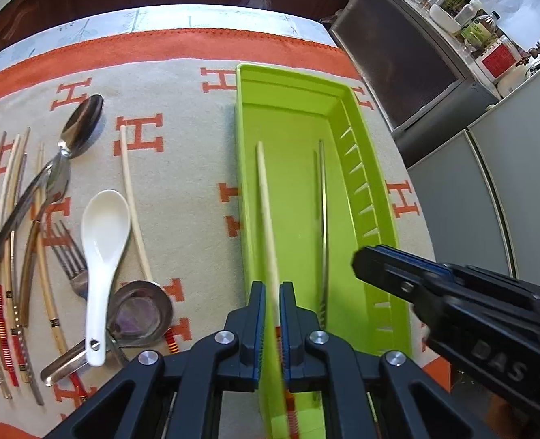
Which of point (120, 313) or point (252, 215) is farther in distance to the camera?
point (252, 215)

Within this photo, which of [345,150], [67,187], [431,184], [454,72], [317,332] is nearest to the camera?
[317,332]

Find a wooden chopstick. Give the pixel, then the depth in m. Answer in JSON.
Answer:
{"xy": [266, 209], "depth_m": 0.190}

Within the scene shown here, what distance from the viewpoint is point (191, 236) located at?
0.18 metres

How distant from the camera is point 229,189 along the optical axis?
19.8 centimetres

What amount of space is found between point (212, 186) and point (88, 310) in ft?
0.43

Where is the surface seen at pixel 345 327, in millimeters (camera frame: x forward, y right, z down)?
(186, 62, 89)

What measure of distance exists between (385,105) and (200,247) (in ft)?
2.37

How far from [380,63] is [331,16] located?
1.271ft

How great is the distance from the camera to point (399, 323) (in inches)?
6.51

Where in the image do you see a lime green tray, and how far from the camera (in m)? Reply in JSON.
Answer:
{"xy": [377, 217], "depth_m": 0.193}

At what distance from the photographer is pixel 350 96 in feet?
0.72

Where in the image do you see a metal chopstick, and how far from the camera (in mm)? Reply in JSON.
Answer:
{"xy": [323, 225], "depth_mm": 206}

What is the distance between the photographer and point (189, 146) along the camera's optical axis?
0.656 ft

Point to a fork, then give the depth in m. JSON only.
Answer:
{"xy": [71, 258], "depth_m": 0.143}

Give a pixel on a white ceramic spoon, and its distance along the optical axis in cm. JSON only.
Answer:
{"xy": [103, 242], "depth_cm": 15.3}

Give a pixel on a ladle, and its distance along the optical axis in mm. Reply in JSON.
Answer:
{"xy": [140, 310], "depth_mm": 139}

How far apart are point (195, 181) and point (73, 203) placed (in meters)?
0.11

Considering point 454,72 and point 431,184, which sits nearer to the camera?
point 454,72

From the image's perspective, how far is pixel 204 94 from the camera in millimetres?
222

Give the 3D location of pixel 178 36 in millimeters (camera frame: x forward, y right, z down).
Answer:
(242, -118, -235)

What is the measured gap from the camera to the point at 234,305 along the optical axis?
17.1 cm

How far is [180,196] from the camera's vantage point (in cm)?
18.4
